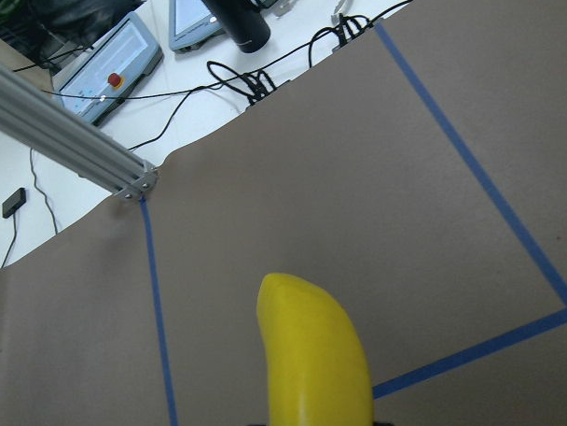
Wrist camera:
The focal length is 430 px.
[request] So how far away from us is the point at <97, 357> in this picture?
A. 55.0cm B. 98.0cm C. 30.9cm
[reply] A.
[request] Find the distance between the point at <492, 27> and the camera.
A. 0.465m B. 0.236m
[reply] A.
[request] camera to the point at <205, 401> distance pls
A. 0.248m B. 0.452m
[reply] B.
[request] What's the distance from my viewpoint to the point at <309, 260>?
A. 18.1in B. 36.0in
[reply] A.
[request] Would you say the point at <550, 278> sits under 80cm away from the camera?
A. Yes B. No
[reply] A.
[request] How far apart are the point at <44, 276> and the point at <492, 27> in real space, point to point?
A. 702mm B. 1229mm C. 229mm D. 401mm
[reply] A.
